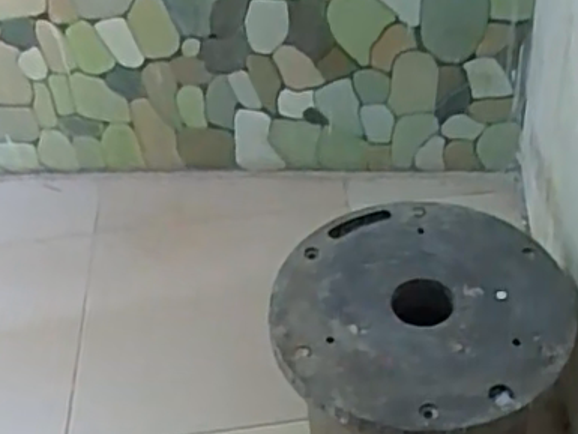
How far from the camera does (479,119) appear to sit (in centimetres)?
215.8

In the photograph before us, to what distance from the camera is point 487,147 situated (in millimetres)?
2223

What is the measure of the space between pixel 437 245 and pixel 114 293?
84.8 cm

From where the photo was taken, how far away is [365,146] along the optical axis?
7.182 feet

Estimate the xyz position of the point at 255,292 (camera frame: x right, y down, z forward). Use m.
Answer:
(-0.070, 0.169, 1.978)

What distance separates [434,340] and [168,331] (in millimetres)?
759

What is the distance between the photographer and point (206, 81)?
2.115 metres

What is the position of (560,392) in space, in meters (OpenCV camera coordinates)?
(0.492, 0.319, 1.527)

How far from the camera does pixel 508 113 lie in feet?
6.988

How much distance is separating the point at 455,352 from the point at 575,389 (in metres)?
0.296

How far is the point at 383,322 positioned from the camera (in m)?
1.389

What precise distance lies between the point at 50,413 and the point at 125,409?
0.480ft

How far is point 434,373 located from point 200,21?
1.070 metres

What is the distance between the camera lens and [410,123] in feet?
7.015

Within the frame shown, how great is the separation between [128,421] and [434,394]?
0.681 meters

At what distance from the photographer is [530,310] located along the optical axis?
4.504ft

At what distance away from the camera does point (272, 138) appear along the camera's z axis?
7.234 ft

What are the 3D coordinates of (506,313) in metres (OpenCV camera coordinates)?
(0.356, 0.157, 1.383)
